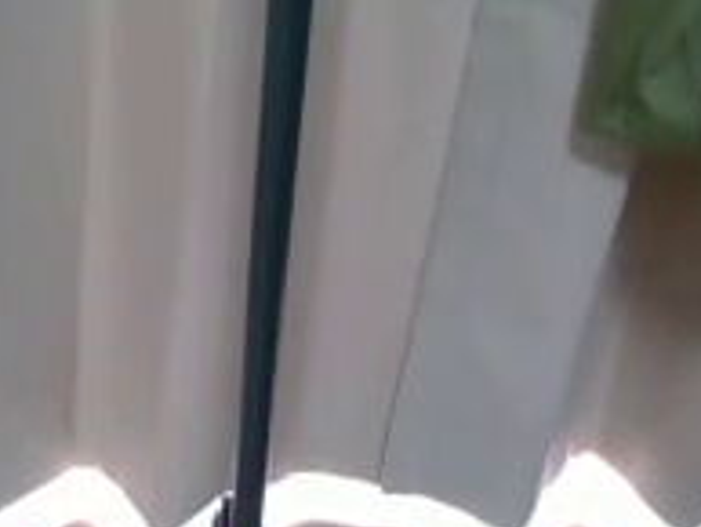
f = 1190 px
| pixel (x=372, y=507) z distance from camera | 39.2 inches |
| pixel (x=67, y=216) distance from viewpoint | 31.9 inches |
| pixel (x=81, y=474) observed depth | 37.9 inches |
